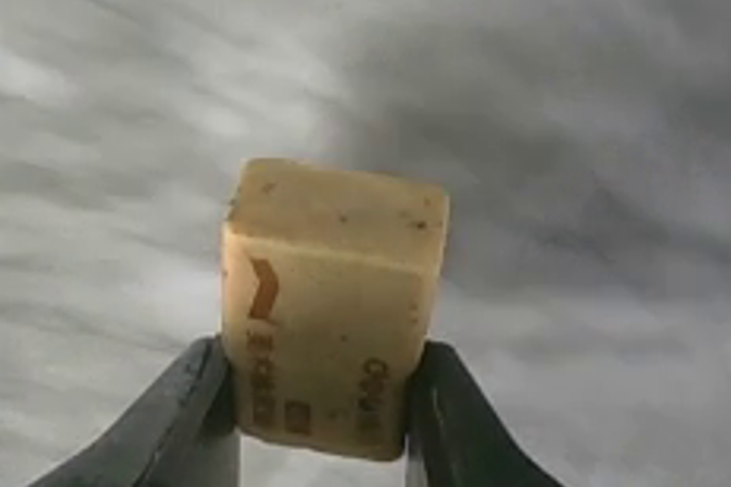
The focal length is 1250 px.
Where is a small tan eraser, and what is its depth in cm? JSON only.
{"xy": [330, 251], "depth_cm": 12.4}
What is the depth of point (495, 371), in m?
0.17
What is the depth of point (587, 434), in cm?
17.7
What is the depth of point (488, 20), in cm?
13.6
